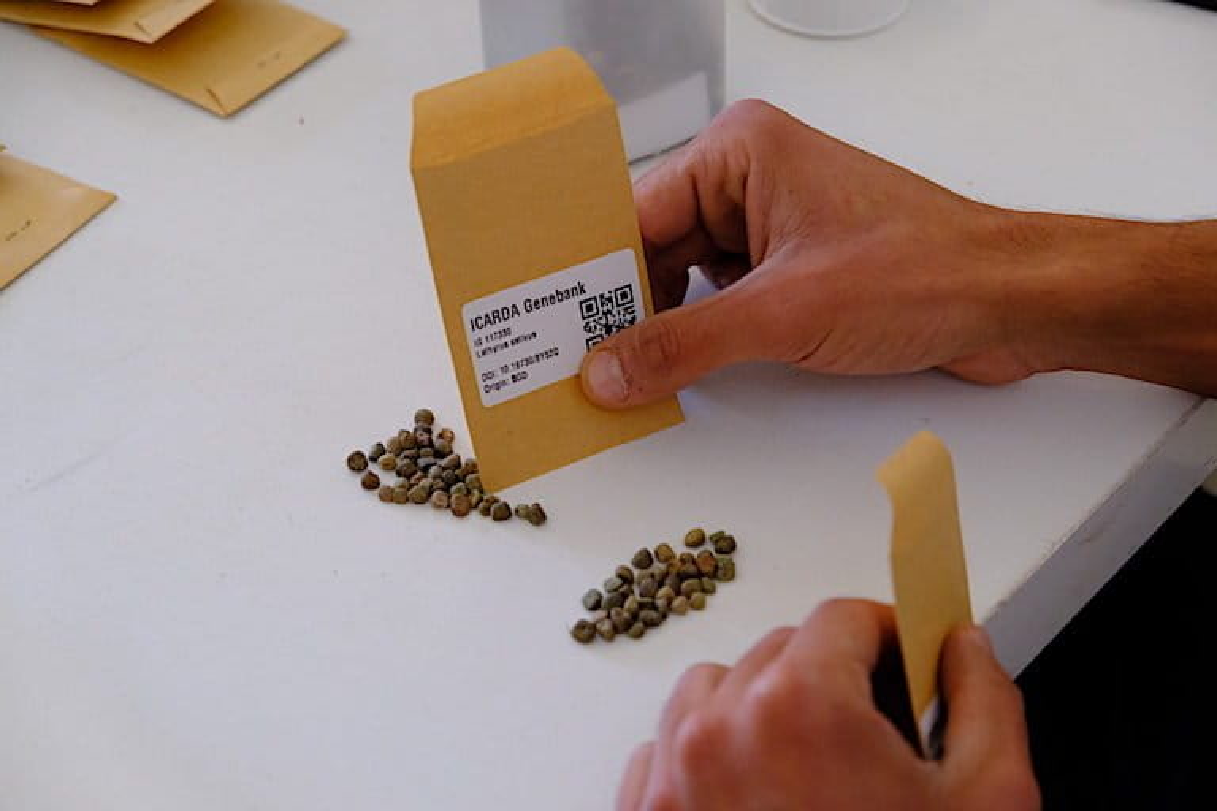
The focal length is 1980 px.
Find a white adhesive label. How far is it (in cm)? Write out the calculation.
Pixel: (549, 325)
Endpoints: (474, 369), (637, 271)
Apparent size = sqrt((637 - 474)**2 + (369 - 271)**2) = 190 px
Physical size ~ 5.5 cm
Depth = focal length * physical size / apparent size = 1980 * 5.5 / 190 = 57.3 cm
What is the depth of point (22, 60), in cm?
75.4
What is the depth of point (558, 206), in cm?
55.6
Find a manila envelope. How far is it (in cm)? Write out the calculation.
Pixel: (531, 257)
Endpoints: (512, 64), (550, 469)
Apparent size = sqrt((550 - 512)**2 + (469 - 64)**2) = 407 px
Physical size ~ 11.5 cm
Depth = focal length * physical size / apparent size = 1980 * 11.5 / 407 = 55.9 cm
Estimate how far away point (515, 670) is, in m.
0.54
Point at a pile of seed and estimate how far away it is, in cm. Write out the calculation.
Pixel: (433, 474)
Endpoints: (352, 452), (544, 518)
Apparent size = sqrt((544 - 352)**2 + (518 - 452)**2) = 203 px
Physical size ~ 6.0 cm
Depth = focal length * physical size / apparent size = 1980 * 6.0 / 203 = 58.5 cm
